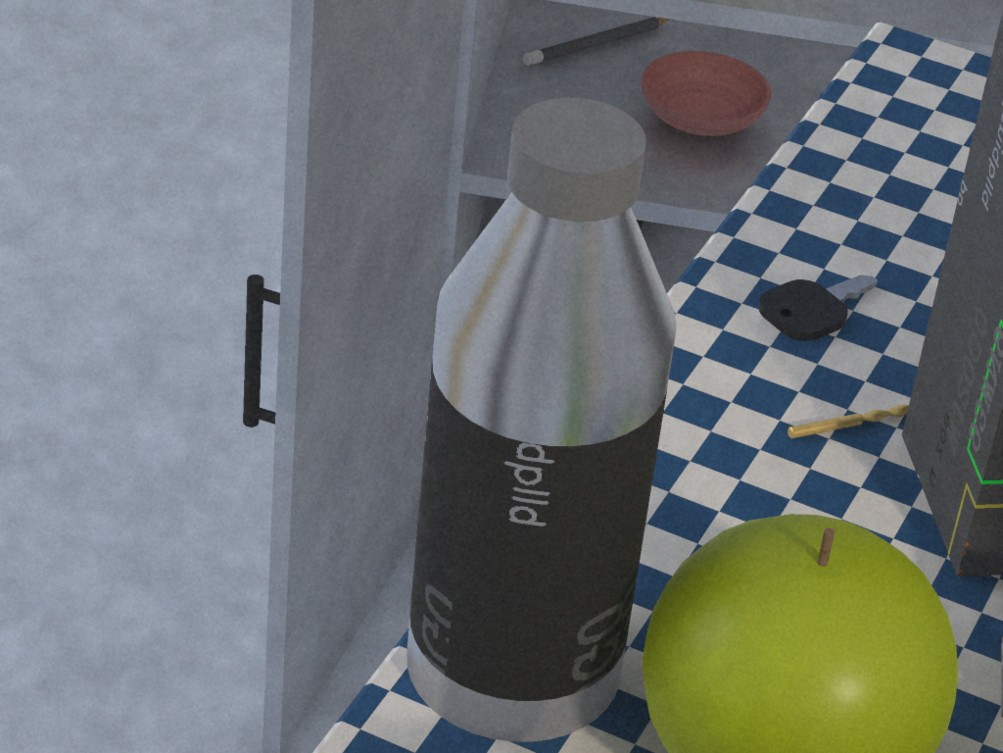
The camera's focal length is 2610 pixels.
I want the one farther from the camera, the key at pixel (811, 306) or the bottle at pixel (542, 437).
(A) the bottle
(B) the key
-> (B) the key
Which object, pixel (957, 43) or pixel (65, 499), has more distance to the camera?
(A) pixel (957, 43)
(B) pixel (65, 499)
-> (B) pixel (65, 499)
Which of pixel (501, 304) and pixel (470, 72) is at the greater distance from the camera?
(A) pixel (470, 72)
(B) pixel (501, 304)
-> (A) pixel (470, 72)
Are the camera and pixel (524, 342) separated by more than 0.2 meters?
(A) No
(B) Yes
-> (B) Yes
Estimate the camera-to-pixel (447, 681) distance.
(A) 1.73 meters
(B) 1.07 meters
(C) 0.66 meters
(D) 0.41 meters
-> (C) 0.66 meters
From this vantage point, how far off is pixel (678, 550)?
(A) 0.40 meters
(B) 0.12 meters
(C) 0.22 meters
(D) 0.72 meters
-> (D) 0.72 meters
